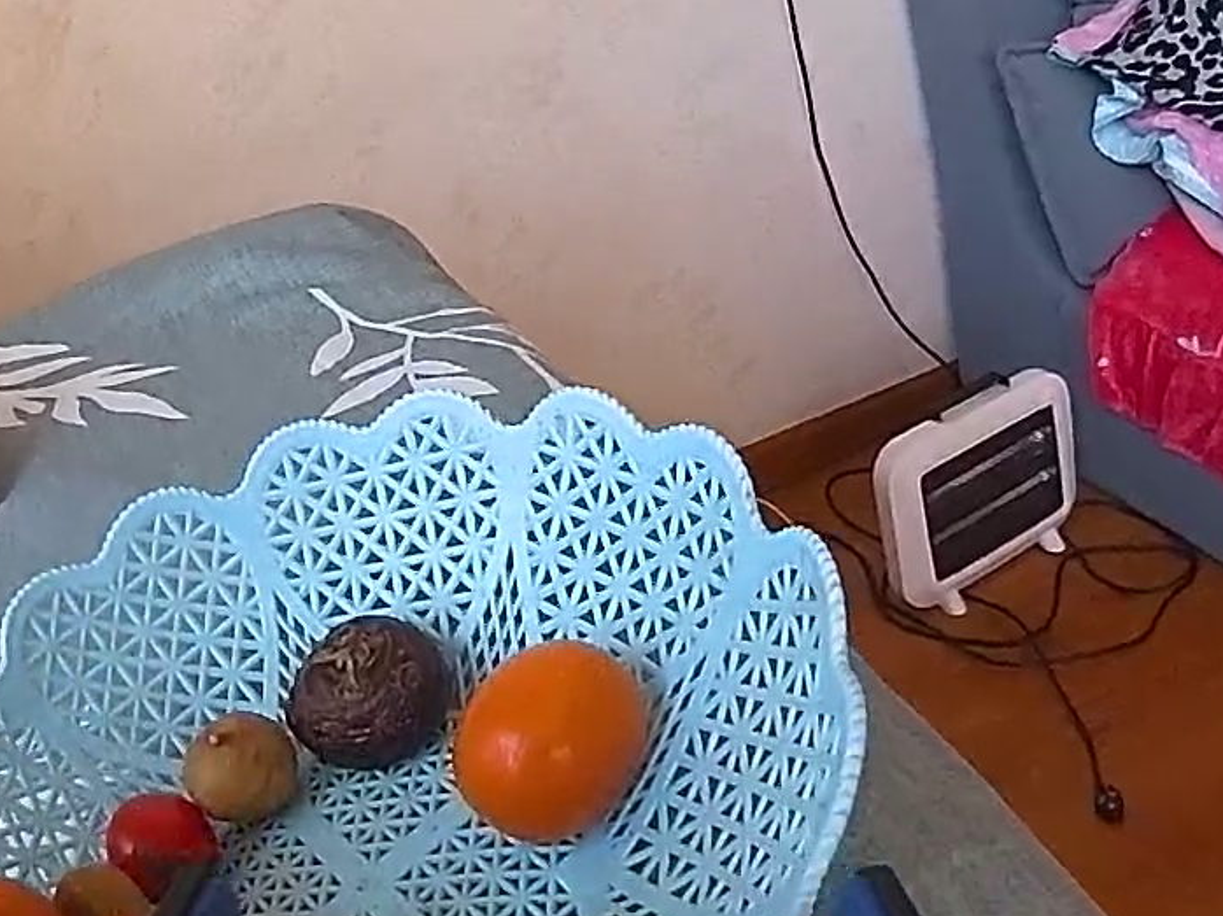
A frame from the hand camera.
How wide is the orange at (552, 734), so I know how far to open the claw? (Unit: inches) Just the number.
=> 1.6
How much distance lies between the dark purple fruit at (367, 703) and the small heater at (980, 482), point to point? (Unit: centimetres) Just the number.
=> 117.7
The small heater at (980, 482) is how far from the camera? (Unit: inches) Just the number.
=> 48.8
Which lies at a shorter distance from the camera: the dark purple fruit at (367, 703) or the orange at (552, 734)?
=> orange
